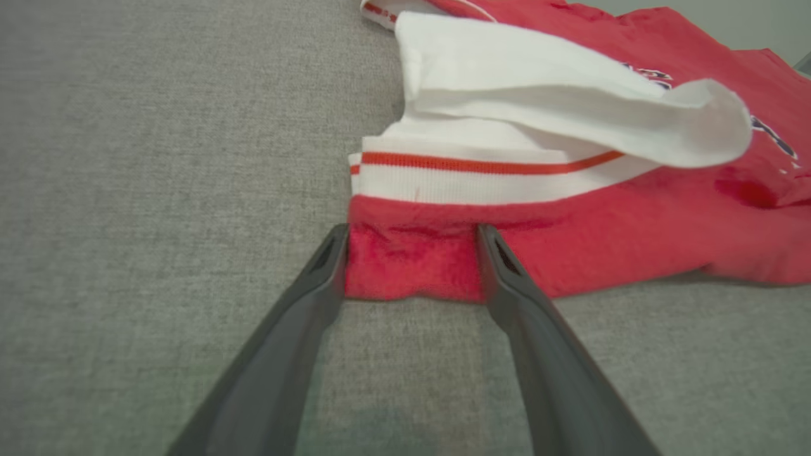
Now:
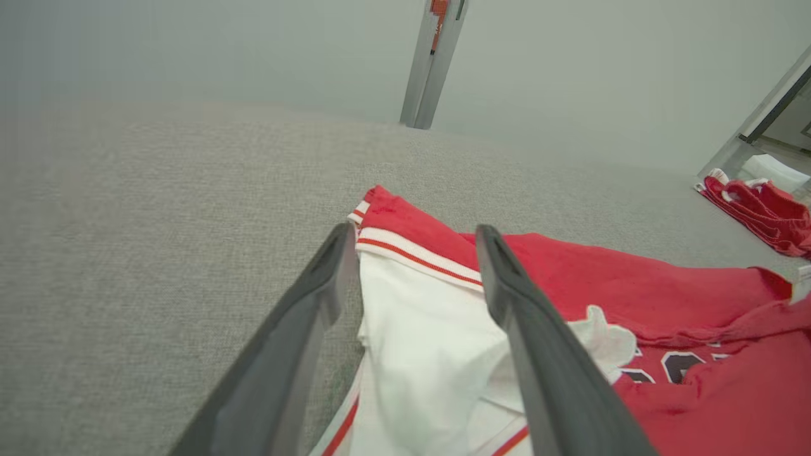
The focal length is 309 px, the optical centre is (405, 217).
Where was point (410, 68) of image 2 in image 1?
out of view
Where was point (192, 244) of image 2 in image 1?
[89, 118]
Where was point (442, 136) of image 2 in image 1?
out of view
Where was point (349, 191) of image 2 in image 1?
[351, 45]
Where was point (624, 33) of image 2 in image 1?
out of view
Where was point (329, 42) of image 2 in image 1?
out of view
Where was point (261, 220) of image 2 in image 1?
[206, 82]
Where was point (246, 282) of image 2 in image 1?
[171, 179]
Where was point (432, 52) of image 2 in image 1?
out of view
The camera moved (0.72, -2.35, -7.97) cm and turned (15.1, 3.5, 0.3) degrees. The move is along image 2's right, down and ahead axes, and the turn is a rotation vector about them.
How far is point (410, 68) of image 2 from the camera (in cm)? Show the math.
Match in image 1: out of view, so can't triangulate
Estimated depth ≈ 63.4 cm
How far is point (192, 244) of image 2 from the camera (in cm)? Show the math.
Match in image 1: (89, 118)
Lens distortion: too large to triangulate
Estimated depth ≈ 18.5 cm
